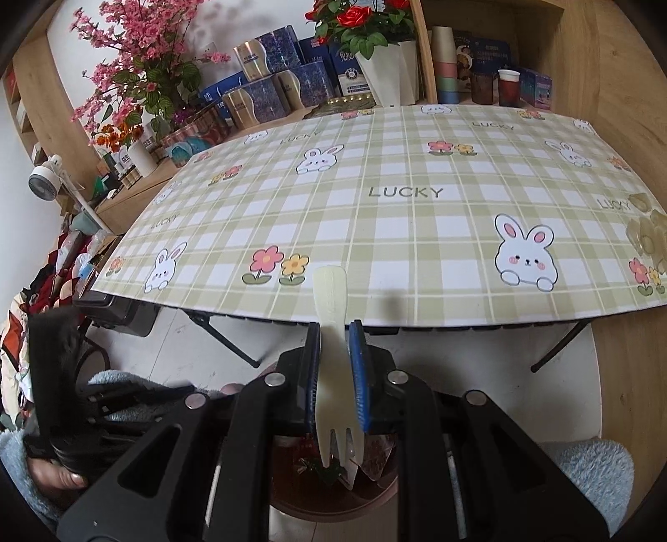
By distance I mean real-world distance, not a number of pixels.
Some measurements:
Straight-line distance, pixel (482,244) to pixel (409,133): 284 millimetres.
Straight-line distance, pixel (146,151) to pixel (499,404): 1706 millimetres.
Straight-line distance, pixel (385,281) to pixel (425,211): 102 millimetres.
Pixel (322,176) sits 366 millimetres from the camera.
